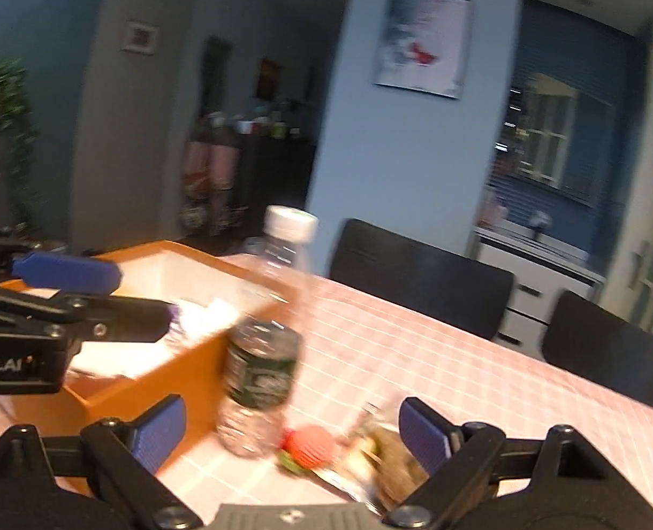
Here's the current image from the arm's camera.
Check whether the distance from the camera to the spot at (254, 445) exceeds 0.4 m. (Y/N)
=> N
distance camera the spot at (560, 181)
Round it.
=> 2.2 m
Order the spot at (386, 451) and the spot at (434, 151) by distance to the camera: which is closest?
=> the spot at (386, 451)
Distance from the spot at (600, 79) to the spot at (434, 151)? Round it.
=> 1.3 m
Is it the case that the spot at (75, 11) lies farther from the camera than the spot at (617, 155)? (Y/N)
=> N
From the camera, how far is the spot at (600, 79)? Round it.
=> 1.9 m
